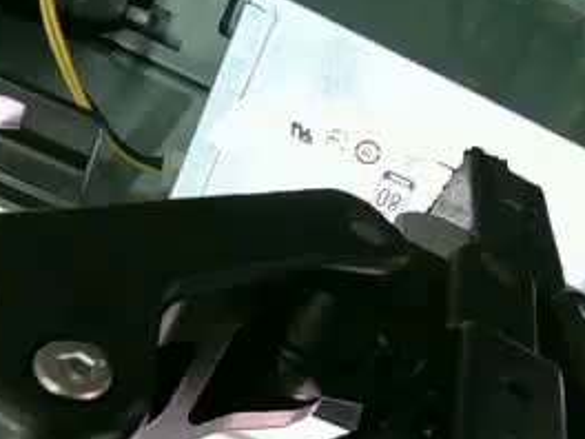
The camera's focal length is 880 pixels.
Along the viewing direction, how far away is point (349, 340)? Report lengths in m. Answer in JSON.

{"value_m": 0.114}

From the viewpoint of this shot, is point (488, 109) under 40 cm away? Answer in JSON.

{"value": true}

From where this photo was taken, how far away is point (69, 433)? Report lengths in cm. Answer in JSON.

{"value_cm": 7.4}

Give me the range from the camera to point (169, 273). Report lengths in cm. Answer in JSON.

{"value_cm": 9.6}

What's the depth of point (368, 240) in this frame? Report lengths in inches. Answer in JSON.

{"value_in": 4.6}

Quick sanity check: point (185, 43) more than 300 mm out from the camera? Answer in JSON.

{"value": true}

